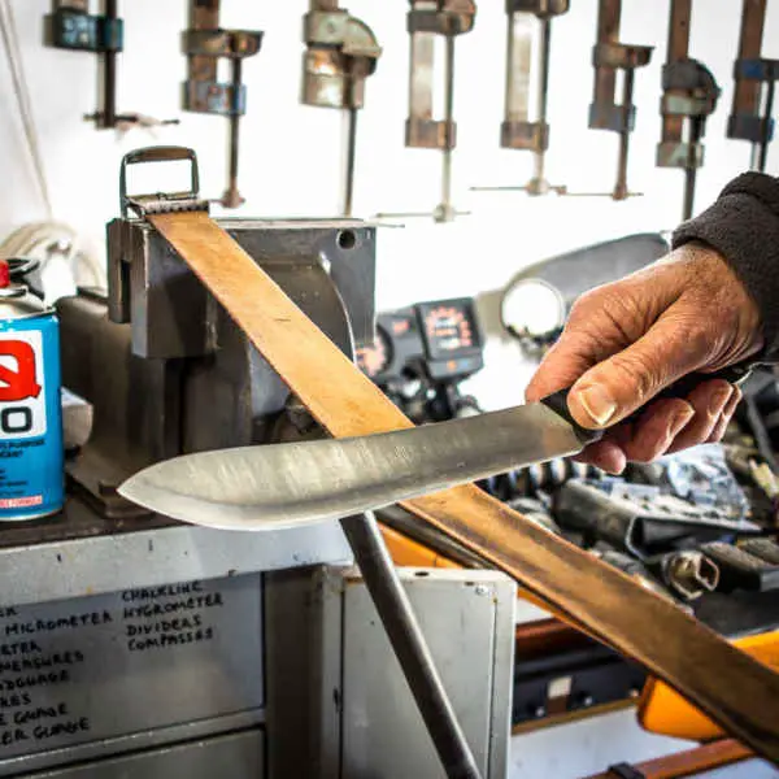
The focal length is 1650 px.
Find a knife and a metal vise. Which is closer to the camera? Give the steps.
Knife: at (364, 468), depth ≈ 86.1 cm
Metal vise: at (196, 346), depth ≈ 112.8 cm
Compare the depths: 86.1 < 112.8
Closer to the camera: knife
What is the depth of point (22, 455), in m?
1.090
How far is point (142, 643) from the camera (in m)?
1.144
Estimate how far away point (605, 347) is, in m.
1.071
